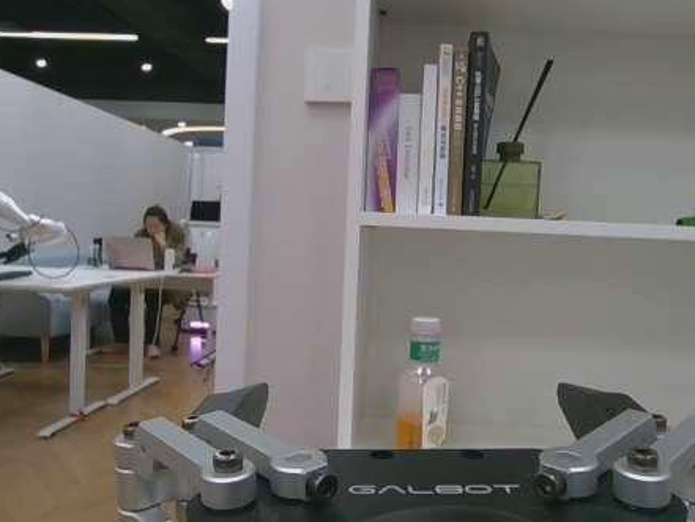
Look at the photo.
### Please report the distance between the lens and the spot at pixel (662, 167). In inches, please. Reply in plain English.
Relative to the camera, the spot at pixel (662, 167) sits at a depth of 39.2 in.

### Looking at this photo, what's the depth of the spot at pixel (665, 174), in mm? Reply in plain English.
The spot at pixel (665, 174) appears at a camera distance of 997 mm.

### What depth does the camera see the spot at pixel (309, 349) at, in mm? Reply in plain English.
In camera coordinates, the spot at pixel (309, 349) has a depth of 1081 mm.

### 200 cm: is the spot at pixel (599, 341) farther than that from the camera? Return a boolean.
false

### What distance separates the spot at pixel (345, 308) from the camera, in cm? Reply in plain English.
The spot at pixel (345, 308) has a depth from the camera of 82.2 cm.

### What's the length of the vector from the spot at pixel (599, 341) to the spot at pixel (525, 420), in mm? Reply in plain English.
The vector from the spot at pixel (599, 341) to the spot at pixel (525, 420) has a length of 182 mm.

